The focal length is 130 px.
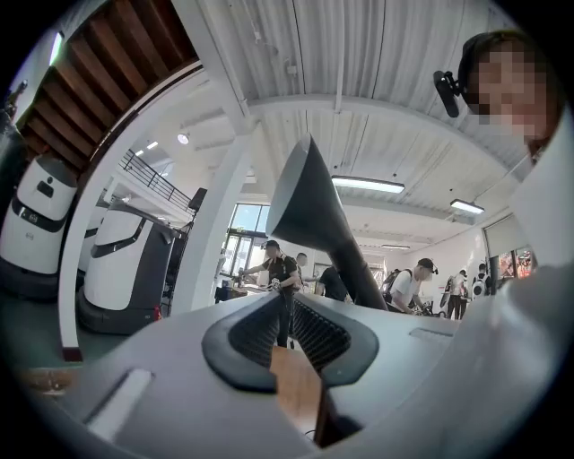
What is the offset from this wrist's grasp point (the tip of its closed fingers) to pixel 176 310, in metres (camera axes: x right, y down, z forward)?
(-0.919, 0.634, 0.719)

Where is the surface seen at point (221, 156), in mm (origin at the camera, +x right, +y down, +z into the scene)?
(-2969, -3231, 5380)

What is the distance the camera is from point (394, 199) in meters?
2.45

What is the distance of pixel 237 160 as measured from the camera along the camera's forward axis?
4.211ft

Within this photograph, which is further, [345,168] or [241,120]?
[345,168]

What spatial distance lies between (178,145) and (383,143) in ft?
25.01

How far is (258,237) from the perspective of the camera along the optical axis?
661.1 cm

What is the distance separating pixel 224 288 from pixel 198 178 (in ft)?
21.84

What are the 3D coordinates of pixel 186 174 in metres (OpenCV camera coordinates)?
(-5.098, -2.707, 5.694)

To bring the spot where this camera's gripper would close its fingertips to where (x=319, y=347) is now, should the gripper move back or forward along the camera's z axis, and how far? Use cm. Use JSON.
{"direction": "back", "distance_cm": 4.6}

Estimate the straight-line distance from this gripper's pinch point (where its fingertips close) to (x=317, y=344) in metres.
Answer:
0.05

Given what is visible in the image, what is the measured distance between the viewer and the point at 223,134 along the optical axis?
443.5cm

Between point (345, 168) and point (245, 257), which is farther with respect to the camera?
point (245, 257)

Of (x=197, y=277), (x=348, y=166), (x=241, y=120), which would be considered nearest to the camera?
(x=197, y=277)

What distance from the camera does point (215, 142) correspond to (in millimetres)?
4886

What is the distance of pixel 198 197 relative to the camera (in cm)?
162.7

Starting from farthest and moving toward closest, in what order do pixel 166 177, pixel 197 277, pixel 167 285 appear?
1. pixel 166 177
2. pixel 167 285
3. pixel 197 277

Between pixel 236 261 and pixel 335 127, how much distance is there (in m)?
6.57

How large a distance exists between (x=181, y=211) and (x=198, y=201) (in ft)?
21.05

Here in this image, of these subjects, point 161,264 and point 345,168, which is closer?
point 161,264

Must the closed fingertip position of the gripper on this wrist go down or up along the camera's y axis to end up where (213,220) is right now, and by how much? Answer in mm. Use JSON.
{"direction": "up", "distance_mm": 109}

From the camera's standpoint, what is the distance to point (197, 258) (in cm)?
95.8

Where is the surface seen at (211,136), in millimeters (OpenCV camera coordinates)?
(-3155, -3812, 4613)

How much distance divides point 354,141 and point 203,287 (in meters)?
2.38

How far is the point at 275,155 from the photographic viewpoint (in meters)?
2.09

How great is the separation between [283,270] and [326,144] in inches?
73.23

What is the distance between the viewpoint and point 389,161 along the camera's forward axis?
1.67m
